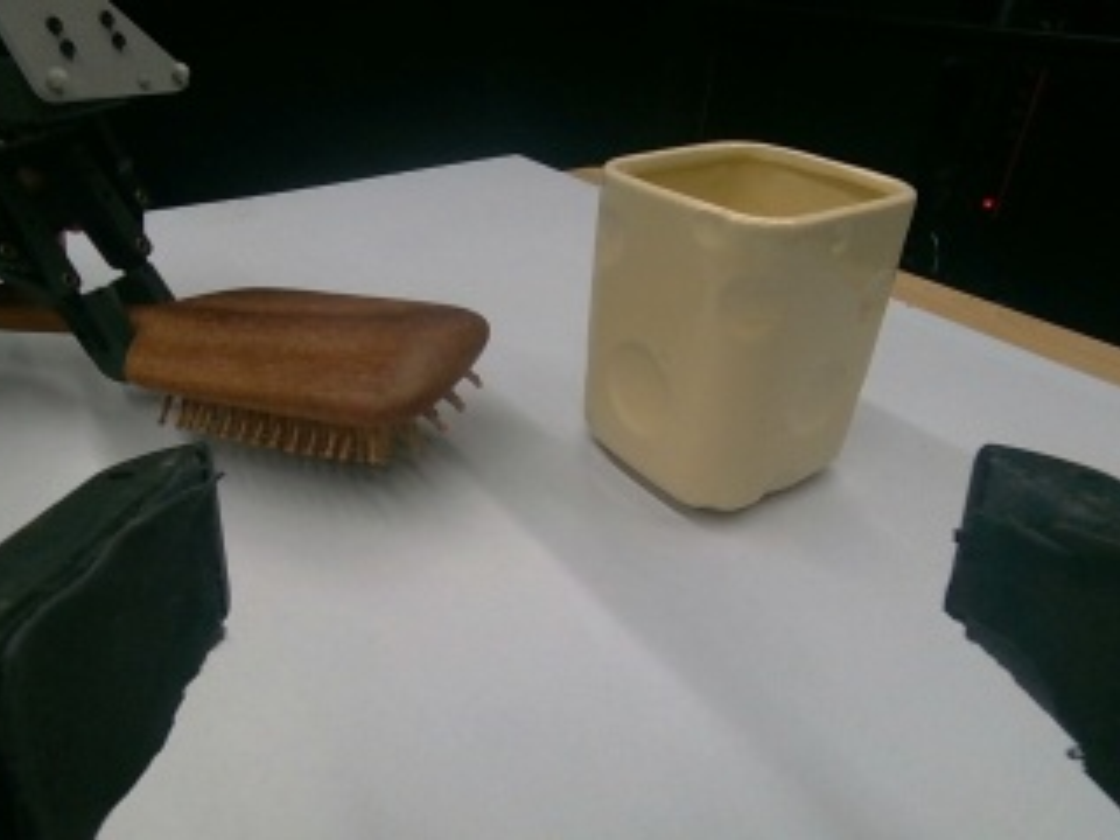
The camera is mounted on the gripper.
> If you subtract the horizontal image position of the wooden hairbrush from that of the cup, measured from the left edge, is the result positive?
yes
> In this photo, which edge of the wooden hairbrush faces toward the cup: left or right?
right
> With a dark bar growing down from the image's top, would the wooden hairbrush stay uncovered longer than the cup?
yes
